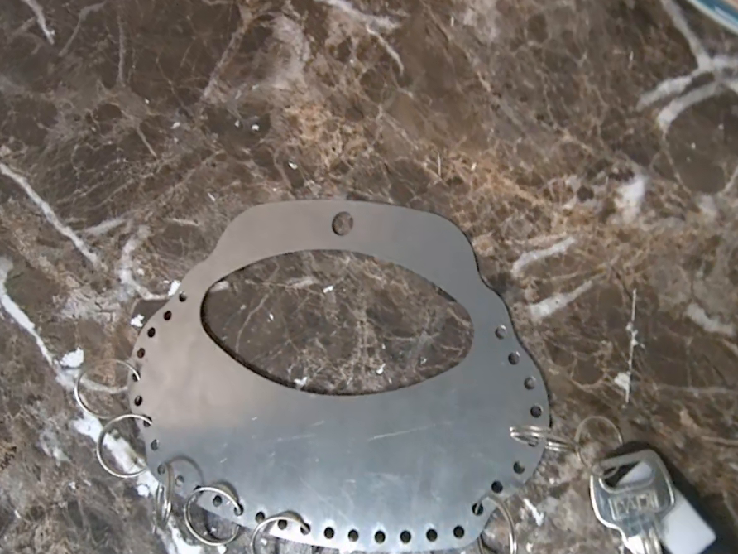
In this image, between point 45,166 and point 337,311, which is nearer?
point 337,311

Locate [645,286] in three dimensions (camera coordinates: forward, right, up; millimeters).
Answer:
(170, 92, -2)

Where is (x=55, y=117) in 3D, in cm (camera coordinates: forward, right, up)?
(29.9, -14.0, 6.7)

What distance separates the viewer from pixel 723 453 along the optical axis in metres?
0.150

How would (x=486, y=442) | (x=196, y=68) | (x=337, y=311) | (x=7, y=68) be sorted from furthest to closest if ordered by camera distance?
1. (x=7, y=68)
2. (x=196, y=68)
3. (x=337, y=311)
4. (x=486, y=442)

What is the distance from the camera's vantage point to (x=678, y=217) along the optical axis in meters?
0.170

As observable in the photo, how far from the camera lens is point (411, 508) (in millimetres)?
187

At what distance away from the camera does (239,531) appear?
0.714ft

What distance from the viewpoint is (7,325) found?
28.8cm

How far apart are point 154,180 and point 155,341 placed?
6.6 cm

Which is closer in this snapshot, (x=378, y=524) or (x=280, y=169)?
(x=378, y=524)

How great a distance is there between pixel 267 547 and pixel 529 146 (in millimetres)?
169

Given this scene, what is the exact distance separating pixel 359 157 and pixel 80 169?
138 mm

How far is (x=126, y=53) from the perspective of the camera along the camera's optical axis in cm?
28.8

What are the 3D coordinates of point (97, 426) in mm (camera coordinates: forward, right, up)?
(256, -111, -60)

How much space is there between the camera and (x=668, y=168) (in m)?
0.175

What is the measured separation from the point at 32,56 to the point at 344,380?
223 mm

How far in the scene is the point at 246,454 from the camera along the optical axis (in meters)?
0.218

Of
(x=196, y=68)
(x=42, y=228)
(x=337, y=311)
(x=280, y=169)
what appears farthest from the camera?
(x=42, y=228)

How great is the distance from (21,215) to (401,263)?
0.629 feet

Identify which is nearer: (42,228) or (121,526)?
(121,526)

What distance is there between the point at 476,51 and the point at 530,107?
3.1 centimetres

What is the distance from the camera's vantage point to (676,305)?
16.5cm
